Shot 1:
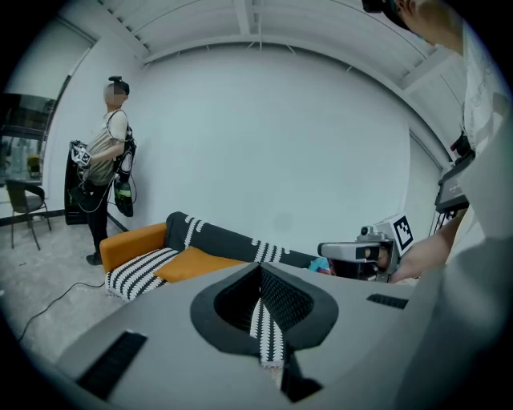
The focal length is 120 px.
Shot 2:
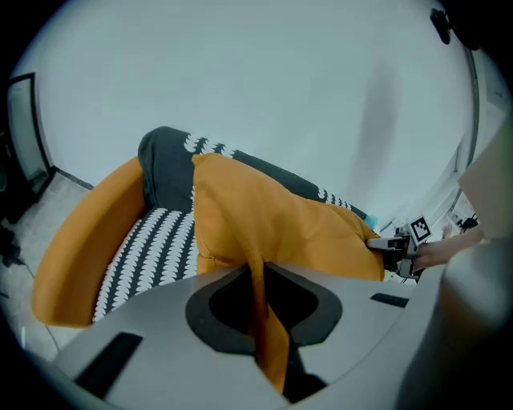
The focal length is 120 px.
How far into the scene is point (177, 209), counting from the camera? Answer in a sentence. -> The depth of point (177, 209) is 18.3 inches.
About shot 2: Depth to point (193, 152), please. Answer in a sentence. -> The camera sees point (193, 152) at a depth of 14.6 inches.
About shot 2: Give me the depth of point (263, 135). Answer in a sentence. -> The depth at point (263, 135) is 16.6 inches.
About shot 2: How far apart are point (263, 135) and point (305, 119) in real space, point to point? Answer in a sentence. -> The segment joining point (263, 135) and point (305, 119) has a length of 7.0 inches.
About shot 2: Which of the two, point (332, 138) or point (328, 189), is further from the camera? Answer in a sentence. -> Of point (332, 138) and point (328, 189), the more distant from the viewpoint is point (328, 189).
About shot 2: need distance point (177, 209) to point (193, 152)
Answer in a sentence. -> The segment joining point (177, 209) and point (193, 152) has a length of 10.1 inches.
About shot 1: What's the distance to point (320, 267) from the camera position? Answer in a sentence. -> The distance between the lens and point (320, 267) is 31.7 inches.
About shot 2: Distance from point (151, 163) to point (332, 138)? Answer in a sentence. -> As the crow flies, point (332, 138) to point (151, 163) is 28.5 inches.
